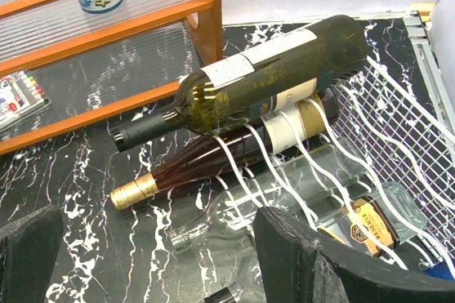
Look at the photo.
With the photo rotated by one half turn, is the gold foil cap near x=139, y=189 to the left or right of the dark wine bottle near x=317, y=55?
right

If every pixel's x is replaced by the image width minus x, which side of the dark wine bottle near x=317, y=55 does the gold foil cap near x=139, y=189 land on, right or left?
right

